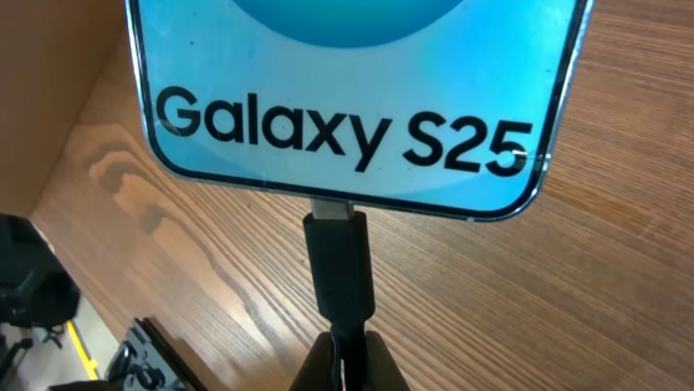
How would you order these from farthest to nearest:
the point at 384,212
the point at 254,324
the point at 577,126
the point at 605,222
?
the point at 254,324 > the point at 384,212 > the point at 577,126 > the point at 605,222

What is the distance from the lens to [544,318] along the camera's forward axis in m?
0.303

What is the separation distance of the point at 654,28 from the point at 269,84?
1.224 ft

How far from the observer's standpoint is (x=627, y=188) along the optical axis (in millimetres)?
297

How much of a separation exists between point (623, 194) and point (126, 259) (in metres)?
0.587

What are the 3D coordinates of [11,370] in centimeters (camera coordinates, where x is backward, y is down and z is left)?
(-207.0, 90.4, 173.1)

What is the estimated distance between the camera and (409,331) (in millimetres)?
350

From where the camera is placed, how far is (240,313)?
1.458 ft

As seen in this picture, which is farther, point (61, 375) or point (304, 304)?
point (61, 375)

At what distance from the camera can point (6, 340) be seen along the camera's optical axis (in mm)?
2143

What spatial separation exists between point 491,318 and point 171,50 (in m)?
0.318

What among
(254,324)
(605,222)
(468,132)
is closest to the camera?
(468,132)

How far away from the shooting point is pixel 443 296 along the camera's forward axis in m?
0.343

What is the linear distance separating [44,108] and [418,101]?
2.660 ft

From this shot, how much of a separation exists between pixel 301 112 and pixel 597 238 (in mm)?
308

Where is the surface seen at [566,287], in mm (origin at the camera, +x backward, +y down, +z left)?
(-301, 69, -166)

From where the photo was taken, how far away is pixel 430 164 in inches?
2.52

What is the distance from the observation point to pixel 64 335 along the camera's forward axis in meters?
1.921

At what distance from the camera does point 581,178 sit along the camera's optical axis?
0.313 meters

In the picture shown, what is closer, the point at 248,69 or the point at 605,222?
the point at 248,69

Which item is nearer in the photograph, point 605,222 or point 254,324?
point 605,222

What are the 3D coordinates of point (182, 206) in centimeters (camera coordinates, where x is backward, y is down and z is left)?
(-53.2, 1.4, 21.6)

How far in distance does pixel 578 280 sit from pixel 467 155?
29.1cm
